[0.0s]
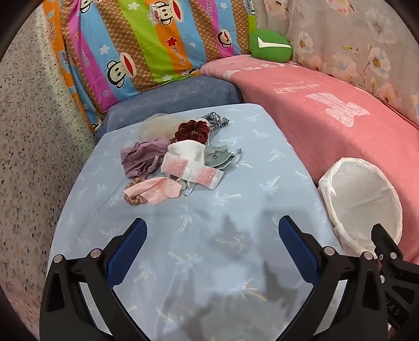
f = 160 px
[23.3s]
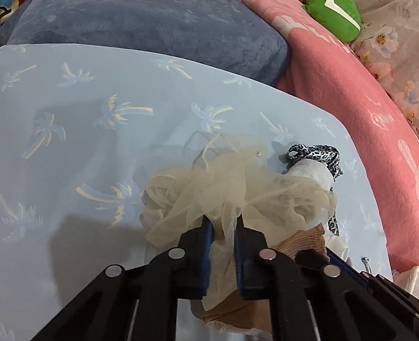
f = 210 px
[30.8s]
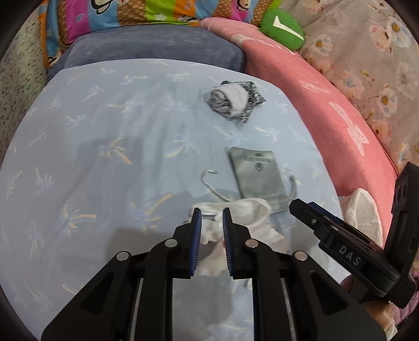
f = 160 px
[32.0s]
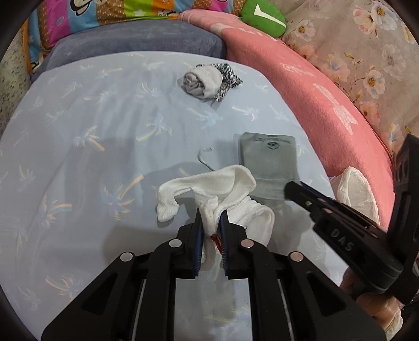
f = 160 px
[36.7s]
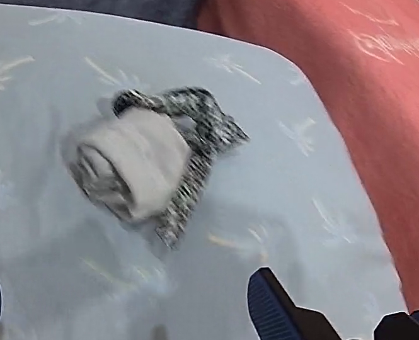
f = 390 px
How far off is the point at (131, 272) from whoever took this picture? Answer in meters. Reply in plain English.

Seen from the camera, the point at (131, 272) lies at a depth of 0.203m.

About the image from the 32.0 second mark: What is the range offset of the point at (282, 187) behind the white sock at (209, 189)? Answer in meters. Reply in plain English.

The depth offset of the point at (282, 187) relative to the white sock at (209, 189) is 0.041m.

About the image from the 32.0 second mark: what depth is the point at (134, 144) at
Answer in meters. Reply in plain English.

From the lens, the point at (134, 144) is about 0.172m away.

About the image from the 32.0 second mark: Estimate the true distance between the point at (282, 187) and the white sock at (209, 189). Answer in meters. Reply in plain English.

The Euclidean distance from the point at (282, 187) to the white sock at (209, 189) measures 0.089m.

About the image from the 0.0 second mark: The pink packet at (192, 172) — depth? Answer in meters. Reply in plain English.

The camera sees the pink packet at (192, 172) at a depth of 0.300m.

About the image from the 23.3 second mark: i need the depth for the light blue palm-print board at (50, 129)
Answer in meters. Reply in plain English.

The photo places the light blue palm-print board at (50, 129) at a depth of 0.146m.

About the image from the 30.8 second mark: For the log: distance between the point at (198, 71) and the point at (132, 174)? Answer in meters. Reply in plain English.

As the crow flies, the point at (198, 71) to the point at (132, 174) is 0.280m.

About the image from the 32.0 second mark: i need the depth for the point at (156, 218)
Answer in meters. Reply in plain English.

Looking through the camera, the point at (156, 218) is about 0.144m away.

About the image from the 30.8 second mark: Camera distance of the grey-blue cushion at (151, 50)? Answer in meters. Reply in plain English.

Seen from the camera, the grey-blue cushion at (151, 50) lies at a depth of 0.375m.

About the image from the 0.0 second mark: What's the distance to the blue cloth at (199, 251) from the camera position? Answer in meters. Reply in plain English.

The photo places the blue cloth at (199, 251) at a depth of 0.230m.

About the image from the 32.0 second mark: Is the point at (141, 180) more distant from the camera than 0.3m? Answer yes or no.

no

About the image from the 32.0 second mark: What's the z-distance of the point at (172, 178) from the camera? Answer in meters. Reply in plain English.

The depth of the point at (172, 178) is 0.169m.

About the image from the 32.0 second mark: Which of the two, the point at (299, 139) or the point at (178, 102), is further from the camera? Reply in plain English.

Comparing the point at (299, 139) with the point at (178, 102), the object at greater depth is the point at (299, 139).

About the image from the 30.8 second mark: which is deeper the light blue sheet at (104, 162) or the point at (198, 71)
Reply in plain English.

Between the light blue sheet at (104, 162) and the point at (198, 71), the more distant from the lens is the point at (198, 71).

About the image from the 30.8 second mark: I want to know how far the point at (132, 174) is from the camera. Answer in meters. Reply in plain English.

From the look of it, the point at (132, 174) is 0.168m from the camera.

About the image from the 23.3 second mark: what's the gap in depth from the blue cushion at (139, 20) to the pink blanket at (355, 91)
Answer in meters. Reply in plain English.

The depth offset of the pink blanket at (355, 91) relative to the blue cushion at (139, 20) is 0.098m.

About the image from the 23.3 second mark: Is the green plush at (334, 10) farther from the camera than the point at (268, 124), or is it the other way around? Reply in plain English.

Of the green plush at (334, 10) and the point at (268, 124), the one with the larger depth is the green plush at (334, 10).

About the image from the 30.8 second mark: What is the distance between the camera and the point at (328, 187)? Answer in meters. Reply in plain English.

From the lens, the point at (328, 187) is about 0.264m away.

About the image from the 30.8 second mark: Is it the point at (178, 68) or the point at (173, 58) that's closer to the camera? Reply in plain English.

Comparing the point at (178, 68) and the point at (173, 58), the smaller distance from the camera belongs to the point at (178, 68).

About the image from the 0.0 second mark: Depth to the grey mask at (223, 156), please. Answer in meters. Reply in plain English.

From the lens, the grey mask at (223, 156) is about 0.348m away.

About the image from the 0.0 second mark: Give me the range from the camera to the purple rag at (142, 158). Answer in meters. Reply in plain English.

Looking through the camera, the purple rag at (142, 158) is about 0.343m away.

